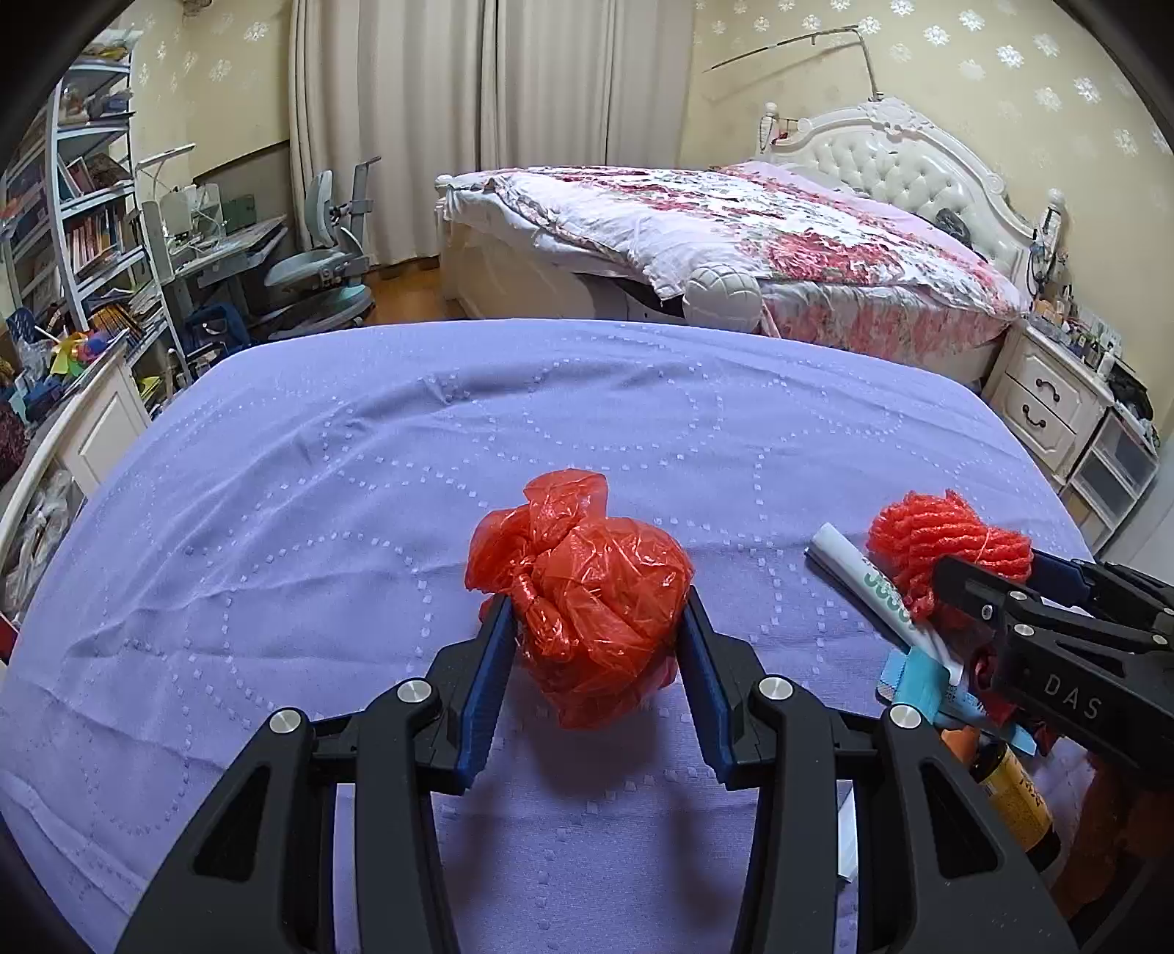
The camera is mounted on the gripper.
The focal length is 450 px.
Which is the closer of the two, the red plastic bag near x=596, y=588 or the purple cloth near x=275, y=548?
the red plastic bag

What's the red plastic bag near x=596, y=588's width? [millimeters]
47 millimeters

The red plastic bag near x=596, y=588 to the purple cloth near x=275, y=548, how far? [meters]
0.160 meters

